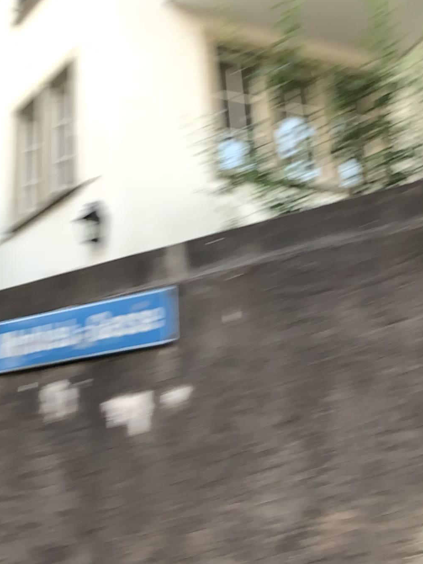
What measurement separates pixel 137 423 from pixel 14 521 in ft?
1.91

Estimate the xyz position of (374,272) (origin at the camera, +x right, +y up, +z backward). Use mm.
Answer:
(516, 30, -2149)

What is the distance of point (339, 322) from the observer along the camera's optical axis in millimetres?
2157

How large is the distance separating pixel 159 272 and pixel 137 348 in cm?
29

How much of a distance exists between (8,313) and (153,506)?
1.02m

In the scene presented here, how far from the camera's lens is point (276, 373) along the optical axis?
220 cm

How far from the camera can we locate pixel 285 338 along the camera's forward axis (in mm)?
2220

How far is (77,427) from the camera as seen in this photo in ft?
8.12

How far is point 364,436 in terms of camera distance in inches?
79.4

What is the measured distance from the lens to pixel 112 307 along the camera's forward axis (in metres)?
2.53

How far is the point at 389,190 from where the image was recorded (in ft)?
7.29

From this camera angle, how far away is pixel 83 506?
236 cm

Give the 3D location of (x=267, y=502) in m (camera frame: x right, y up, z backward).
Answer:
(0.17, -0.66, -2.08)

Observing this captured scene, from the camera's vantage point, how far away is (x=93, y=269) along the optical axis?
2659mm

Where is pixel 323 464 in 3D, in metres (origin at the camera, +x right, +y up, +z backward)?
(0.33, -0.54, -2.04)
